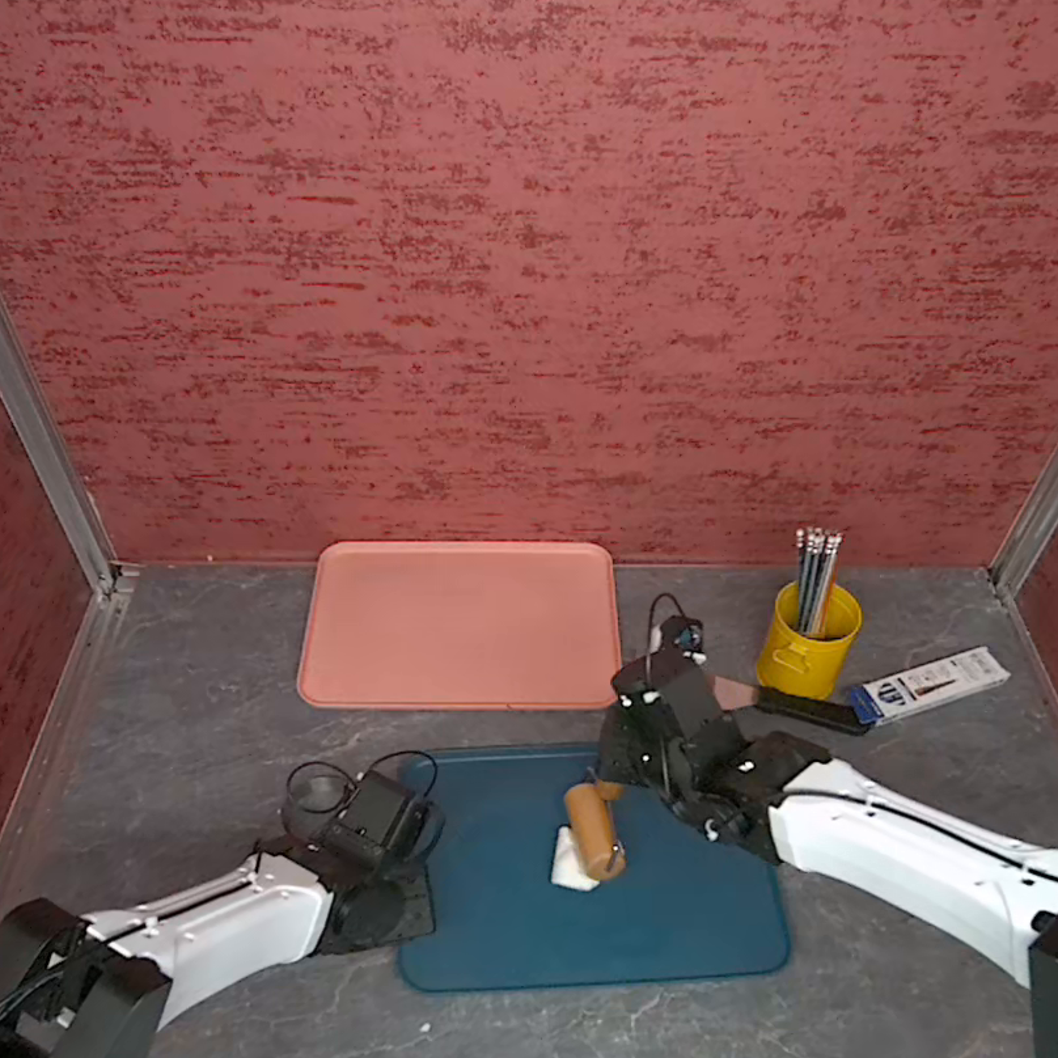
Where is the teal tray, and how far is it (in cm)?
(678, 904), 93.4 cm
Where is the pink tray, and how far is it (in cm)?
(390, 623), 118.1 cm
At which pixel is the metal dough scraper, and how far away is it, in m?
(781, 703), 1.085 m
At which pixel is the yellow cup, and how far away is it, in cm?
(792, 661), 104.2 cm
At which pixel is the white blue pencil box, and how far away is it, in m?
(891, 695), 1.095 m
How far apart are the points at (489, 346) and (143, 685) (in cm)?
56.4
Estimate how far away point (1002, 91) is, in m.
0.826
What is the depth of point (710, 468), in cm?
114.7
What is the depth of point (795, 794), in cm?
60.9
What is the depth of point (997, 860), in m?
0.513
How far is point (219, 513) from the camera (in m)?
1.210
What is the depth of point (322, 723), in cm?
108.1
